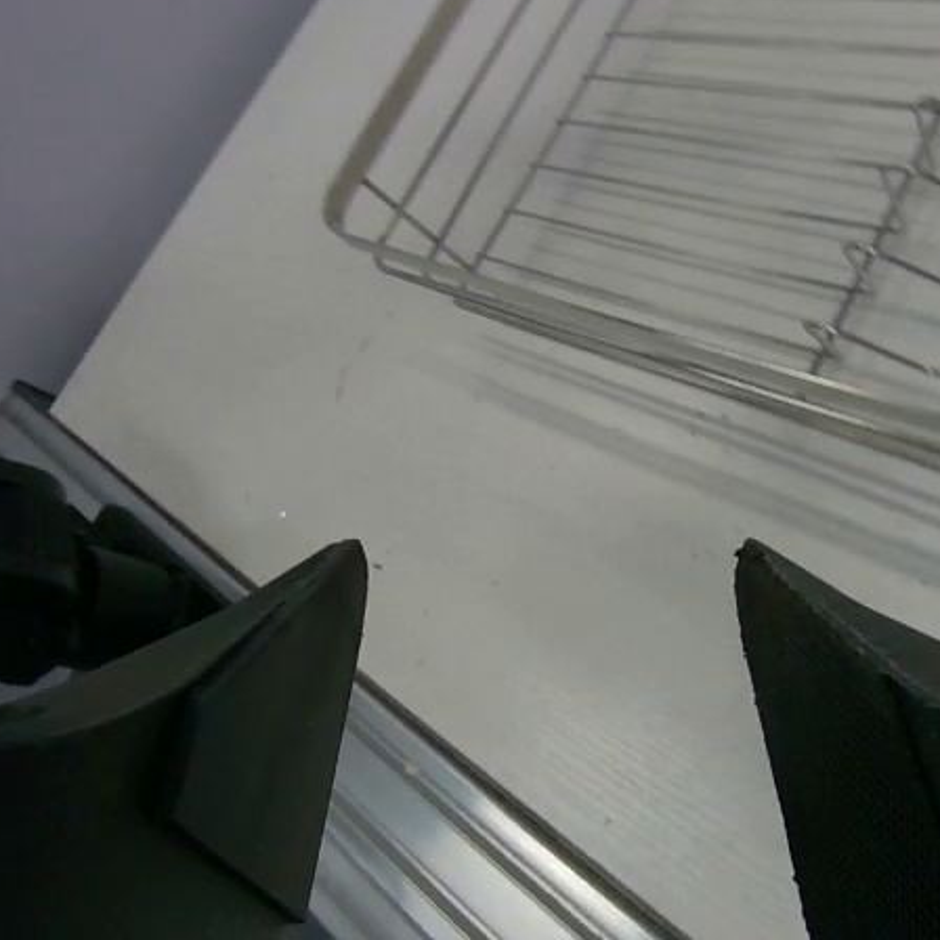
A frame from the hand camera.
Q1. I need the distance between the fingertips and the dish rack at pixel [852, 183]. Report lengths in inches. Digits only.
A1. 11.9

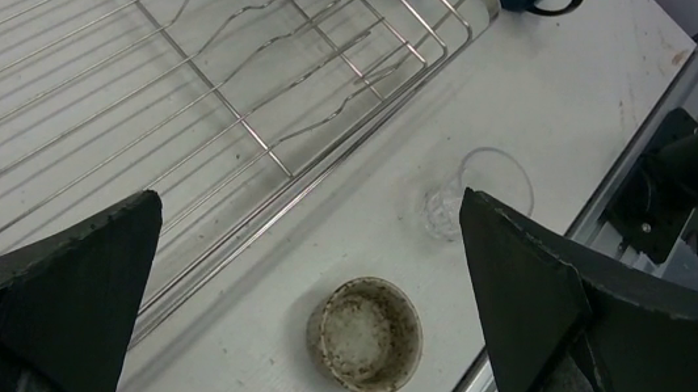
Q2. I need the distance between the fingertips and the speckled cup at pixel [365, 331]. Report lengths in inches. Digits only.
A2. 9.6

